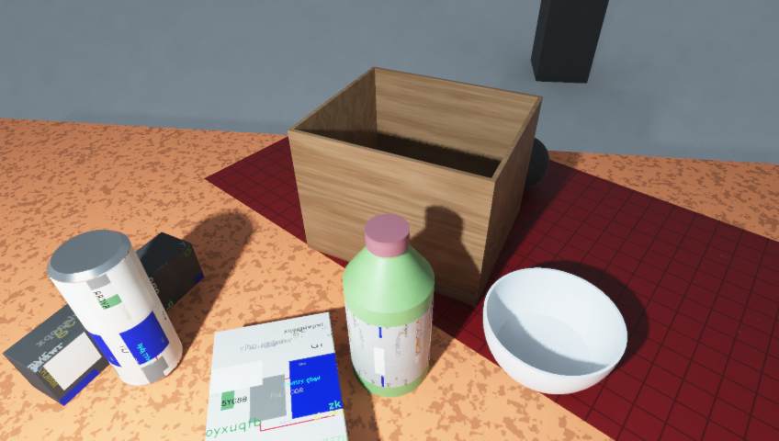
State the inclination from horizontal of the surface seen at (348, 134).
90 deg
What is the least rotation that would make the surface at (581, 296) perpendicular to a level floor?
11 deg
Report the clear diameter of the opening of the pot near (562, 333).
10.8 cm
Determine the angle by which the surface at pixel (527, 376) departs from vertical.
9 deg
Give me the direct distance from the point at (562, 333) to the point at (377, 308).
20.3 cm
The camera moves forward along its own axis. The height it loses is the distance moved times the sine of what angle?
40 deg
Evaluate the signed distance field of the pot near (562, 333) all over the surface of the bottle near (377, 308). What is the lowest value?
4.5 cm
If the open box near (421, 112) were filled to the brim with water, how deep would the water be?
14.3 cm
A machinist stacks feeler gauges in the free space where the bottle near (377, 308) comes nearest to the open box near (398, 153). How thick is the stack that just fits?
5.8 cm
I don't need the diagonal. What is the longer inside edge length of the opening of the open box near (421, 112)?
18.8 cm
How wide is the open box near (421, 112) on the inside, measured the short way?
16.0 cm
